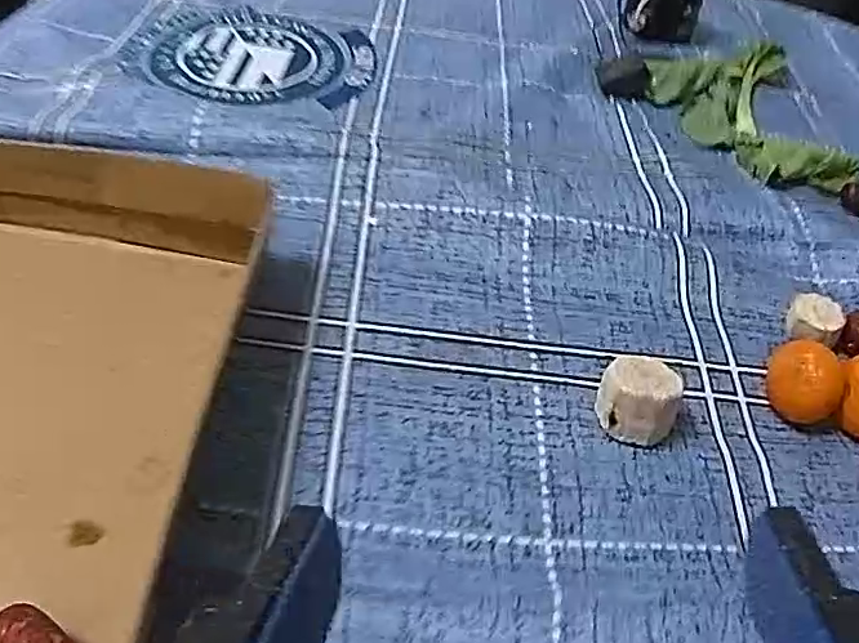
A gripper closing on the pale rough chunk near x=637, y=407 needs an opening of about 3.0 centimetres.
